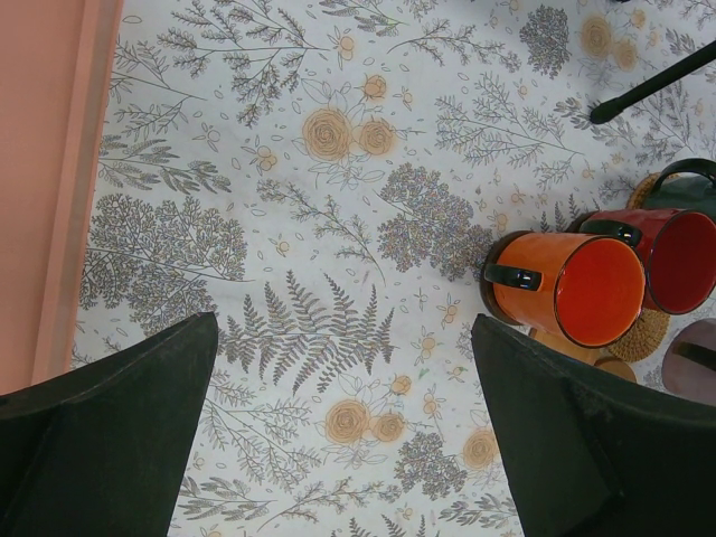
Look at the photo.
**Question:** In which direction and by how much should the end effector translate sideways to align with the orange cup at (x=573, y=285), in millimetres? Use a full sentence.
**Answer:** The left/right gap between the gripper fingers and the orange cup at (x=573, y=285) measures 206 millimetres right.

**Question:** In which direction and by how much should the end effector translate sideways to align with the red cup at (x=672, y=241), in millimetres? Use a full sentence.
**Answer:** The left/right gap between the gripper fingers and the red cup at (x=672, y=241) measures 295 millimetres right.

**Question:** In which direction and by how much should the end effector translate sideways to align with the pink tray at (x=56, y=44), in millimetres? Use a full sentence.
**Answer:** The left/right gap between the gripper fingers and the pink tray at (x=56, y=44) measures 177 millimetres left.

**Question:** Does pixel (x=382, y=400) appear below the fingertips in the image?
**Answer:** Yes.

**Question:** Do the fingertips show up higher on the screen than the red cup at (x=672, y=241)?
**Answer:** No.

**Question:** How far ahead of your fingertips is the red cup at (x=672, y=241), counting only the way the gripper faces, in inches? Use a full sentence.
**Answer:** The along-axis distance from the fingertips to the red cup at (x=672, y=241) works out to 7.7 inches.

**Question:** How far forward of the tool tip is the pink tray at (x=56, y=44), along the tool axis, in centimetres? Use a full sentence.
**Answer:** Along where the gripper points, the separation between its tips and the pink tray at (x=56, y=44) is 19.1 centimetres.

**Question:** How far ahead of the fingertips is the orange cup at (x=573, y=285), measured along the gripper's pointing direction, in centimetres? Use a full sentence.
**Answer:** Measured along the approach axis, the fingertips are short of the orange cup at (x=573, y=285) by 16.7 centimetres.

